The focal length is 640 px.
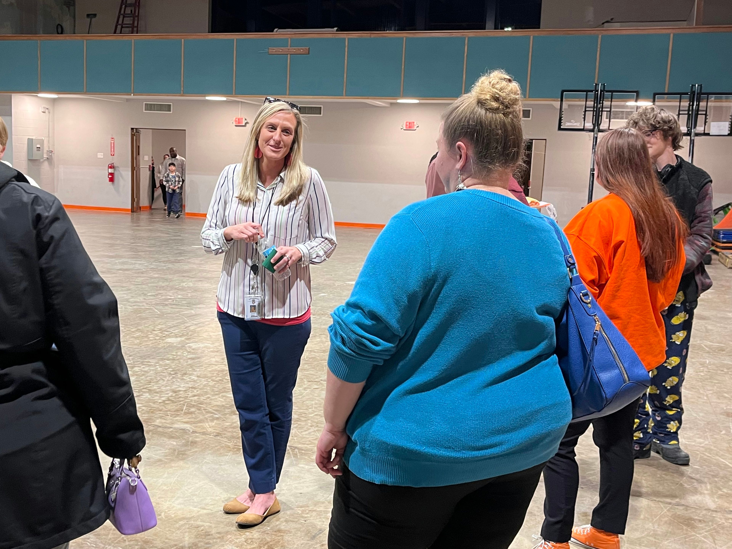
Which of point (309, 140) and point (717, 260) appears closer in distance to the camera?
point (717, 260)

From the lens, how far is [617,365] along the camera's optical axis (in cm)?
141

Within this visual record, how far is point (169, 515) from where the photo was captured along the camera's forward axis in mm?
2701

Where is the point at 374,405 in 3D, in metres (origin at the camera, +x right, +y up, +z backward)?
(0.02, -0.27, -1.32)

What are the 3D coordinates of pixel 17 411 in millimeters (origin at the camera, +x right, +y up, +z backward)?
(-698, -274, -1288)

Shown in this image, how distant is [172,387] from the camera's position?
4262 mm

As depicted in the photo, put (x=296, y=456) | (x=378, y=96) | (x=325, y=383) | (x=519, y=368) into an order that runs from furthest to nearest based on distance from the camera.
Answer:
(x=378, y=96) > (x=325, y=383) > (x=296, y=456) > (x=519, y=368)

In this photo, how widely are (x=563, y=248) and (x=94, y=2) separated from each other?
2158cm

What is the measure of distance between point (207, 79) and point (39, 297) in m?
15.6

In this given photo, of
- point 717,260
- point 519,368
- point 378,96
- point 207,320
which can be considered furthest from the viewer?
point 378,96

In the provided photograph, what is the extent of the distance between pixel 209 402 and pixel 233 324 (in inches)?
63.1

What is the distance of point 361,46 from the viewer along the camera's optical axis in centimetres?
1489

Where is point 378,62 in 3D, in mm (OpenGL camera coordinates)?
(283, 4883, -14820)

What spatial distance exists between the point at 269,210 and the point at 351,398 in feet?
4.86

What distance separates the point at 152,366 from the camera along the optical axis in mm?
4648

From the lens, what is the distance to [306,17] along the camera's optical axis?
19766 mm

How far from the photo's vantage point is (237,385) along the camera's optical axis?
261cm

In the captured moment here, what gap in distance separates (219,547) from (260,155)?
5.12ft

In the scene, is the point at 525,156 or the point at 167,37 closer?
the point at 525,156

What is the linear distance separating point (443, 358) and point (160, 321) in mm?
5119

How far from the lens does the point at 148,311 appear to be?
6305 millimetres

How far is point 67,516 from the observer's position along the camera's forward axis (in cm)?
138

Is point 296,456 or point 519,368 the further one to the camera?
point 296,456
